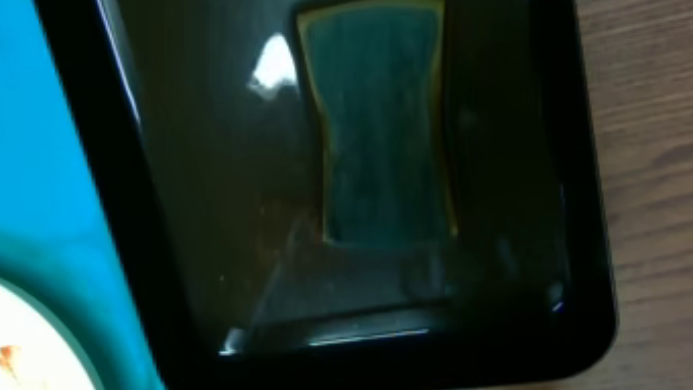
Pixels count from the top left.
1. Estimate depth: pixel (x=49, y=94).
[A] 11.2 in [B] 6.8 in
[A]
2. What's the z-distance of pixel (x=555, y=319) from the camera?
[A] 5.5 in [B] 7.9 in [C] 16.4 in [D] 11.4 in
[D]
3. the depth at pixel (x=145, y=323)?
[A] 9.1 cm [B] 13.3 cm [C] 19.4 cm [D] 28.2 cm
[D]
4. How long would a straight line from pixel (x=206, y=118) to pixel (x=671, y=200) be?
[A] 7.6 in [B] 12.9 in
[A]
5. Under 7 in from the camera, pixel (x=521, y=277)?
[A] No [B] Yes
[A]
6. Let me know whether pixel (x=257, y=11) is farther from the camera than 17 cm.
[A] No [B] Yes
[B]
